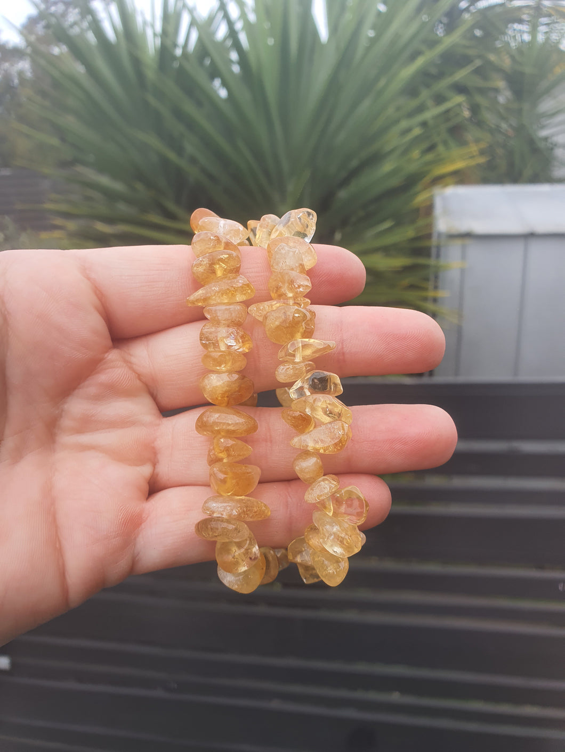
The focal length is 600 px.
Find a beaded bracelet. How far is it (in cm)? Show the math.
Position in the image: (296, 402)
Edges: (251, 221), (305, 582)
Apparent size = √((305 - 251)² + (582 - 221)²) = 365 px
True size ≈ 8.9 cm
Distance from the camera = focal length · true size / apparent size = 600 · 8.9 / 365 = 14.6 cm
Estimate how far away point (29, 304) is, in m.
0.146
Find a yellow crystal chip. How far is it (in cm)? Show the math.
Position in the image: (223, 291)
Edges: (186, 299), (252, 286)
Apparent size = √((252 - 186)² + (299 - 286)²) = 67 px
True size ≈ 1.7 cm
Distance from the camera = focal length · true size / apparent size = 600 · 1.7 / 67 = 15.2 cm
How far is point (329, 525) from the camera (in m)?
0.142
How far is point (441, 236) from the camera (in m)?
0.186
